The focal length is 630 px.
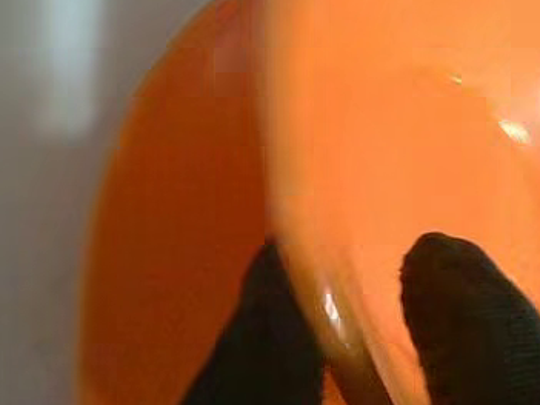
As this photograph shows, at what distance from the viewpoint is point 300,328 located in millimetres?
69

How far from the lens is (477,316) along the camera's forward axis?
70 mm

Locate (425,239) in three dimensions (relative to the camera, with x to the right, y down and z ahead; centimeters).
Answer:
(2.3, 0.6, 8.9)

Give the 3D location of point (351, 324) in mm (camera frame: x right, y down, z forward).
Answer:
(10, 15, 73)

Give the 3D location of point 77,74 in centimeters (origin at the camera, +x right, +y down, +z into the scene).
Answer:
(-4.3, -2.9, 14.3)

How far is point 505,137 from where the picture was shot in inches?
7.29

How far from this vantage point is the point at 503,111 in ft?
0.606

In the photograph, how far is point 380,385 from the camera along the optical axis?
72mm

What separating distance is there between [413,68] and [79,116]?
8.6 cm

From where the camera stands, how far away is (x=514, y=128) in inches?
7.35

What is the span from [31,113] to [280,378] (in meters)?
0.093

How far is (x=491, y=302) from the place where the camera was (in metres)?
0.071

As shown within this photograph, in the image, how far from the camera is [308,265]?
7.4 centimetres

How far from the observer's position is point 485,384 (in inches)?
2.49
